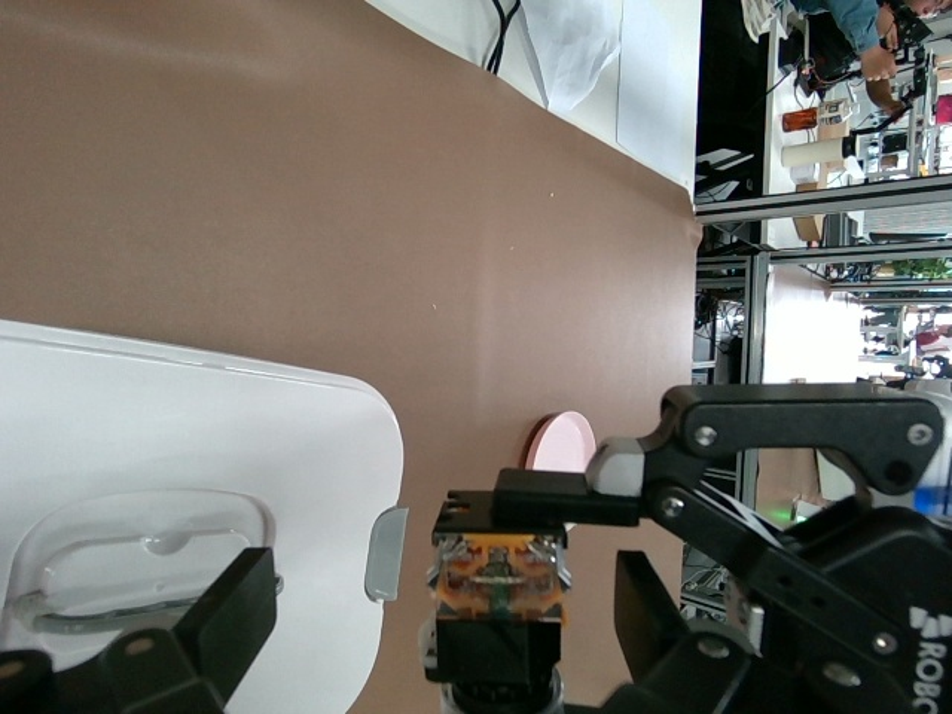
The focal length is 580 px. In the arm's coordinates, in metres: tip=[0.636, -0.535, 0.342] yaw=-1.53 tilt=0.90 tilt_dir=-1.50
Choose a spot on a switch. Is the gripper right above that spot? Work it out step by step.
Switch: pixel (497, 594)
Going straight down, the gripper lands at: (160, 480)
Gap right in the picture ~ 0.024 m
Gap up in the picture ~ -0.012 m
Picture right, in the arm's axes = (cos(yaw), sin(yaw)) = (cos(-1.53), sin(-1.53)) = (0.041, -0.999)
Picture up, in the arm's axes = (-sin(yaw), cos(yaw)) = (0.999, 0.041)
Move = gap right * picture right + gap up * picture up = 0.024 * (0.041, -0.999) + (-0.012) * (0.999, 0.041) = (-0.011, -0.024) m
Goal = tip + move = (0.636, -0.535) + (-0.011, -0.024) = (0.625, -0.559) m
Length of the move = sqrt((-0.011)**2 + (-0.024)**2) = 0.026 m
Lined up (within 0.02 m)? 0.026 >= 0.02, so no
